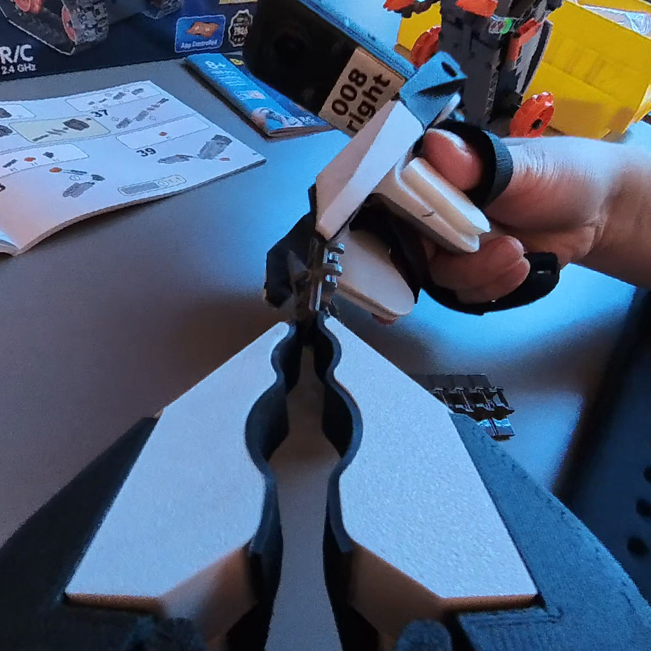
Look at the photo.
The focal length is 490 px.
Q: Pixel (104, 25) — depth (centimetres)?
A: Around 37.4 centimetres.
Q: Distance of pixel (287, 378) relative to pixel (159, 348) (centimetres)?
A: Close to 12.1 centimetres.
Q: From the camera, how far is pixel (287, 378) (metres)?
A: That's 0.124 metres.
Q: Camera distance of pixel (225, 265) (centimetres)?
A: Estimated at 27.6 centimetres.
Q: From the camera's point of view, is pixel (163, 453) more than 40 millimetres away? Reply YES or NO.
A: YES
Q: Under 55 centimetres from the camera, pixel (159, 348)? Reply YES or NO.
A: YES
